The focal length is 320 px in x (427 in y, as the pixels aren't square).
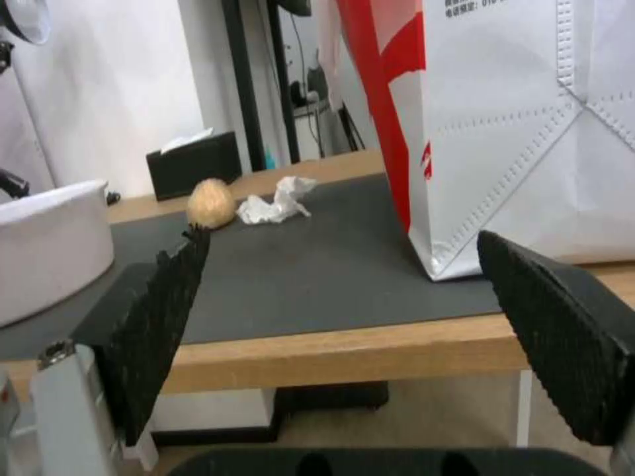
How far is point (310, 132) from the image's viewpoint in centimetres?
212.0

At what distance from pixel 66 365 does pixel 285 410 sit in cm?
133.4

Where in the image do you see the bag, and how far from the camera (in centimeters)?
[530,118], 23.1 centimeters

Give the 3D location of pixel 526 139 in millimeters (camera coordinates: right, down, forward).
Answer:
(154, -53, 234)

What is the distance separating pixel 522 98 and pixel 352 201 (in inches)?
11.86

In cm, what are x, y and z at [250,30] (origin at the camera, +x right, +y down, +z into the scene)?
(-25.5, -58.1, 121.1)

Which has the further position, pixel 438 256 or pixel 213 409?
pixel 213 409

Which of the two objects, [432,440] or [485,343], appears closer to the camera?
[485,343]

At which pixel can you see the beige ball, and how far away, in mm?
(210, 203), 517 mm

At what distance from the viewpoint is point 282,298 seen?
0.316 meters

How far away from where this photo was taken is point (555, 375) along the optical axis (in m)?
0.086

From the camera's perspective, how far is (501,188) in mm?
246

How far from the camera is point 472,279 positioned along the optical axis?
269 millimetres

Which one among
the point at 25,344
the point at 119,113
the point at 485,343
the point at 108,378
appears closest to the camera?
the point at 108,378

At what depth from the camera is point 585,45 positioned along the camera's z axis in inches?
8.40

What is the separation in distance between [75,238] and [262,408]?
974 millimetres

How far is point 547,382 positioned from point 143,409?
11.0 cm

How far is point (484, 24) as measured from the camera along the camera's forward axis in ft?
0.750

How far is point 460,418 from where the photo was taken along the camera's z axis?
1.152 m
